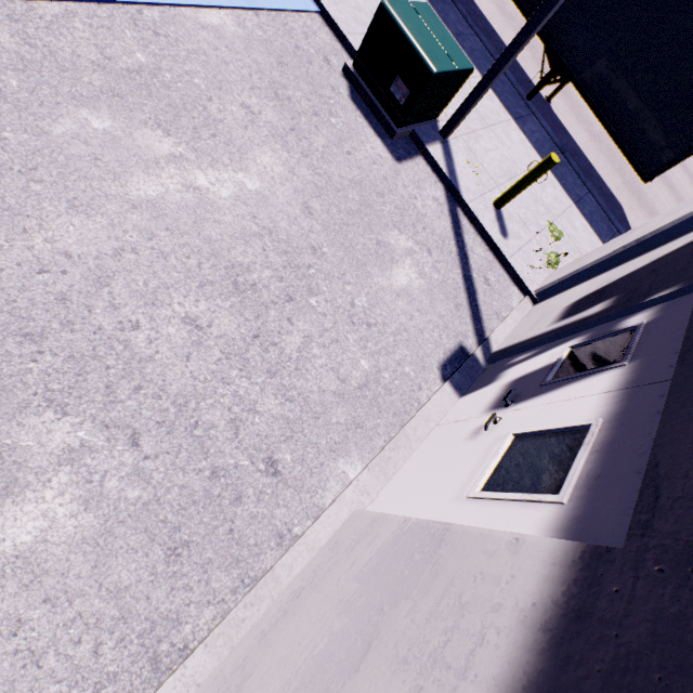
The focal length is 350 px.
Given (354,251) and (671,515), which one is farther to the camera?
(354,251)

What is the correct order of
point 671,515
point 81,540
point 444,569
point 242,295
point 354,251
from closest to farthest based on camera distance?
point 671,515 → point 444,569 → point 81,540 → point 242,295 → point 354,251

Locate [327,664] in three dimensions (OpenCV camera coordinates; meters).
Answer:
(-0.11, 1.85, 2.01)

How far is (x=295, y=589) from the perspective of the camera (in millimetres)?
2965

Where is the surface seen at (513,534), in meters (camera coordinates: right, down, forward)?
(0.95, 1.07, 1.97)

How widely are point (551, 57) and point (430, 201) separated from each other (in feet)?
20.0

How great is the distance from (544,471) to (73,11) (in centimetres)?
684

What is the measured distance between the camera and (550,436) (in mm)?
2730

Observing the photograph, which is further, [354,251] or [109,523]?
[354,251]

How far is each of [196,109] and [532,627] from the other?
19.0 feet

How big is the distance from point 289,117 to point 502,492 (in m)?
5.51

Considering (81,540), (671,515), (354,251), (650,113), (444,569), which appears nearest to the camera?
(671,515)

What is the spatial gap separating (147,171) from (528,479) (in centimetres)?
473

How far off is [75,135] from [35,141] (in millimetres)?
355

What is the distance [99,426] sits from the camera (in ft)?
9.54

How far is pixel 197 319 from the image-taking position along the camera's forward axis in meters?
3.56

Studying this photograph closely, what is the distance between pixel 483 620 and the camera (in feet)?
5.37

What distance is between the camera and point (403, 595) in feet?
6.92

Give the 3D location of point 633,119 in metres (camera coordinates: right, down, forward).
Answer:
(6.48, -5.11, 7.81)

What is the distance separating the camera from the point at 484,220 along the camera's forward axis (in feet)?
20.7

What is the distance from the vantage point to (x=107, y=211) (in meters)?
3.50

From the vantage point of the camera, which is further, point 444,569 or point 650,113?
point 650,113

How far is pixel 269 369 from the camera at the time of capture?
3.73m
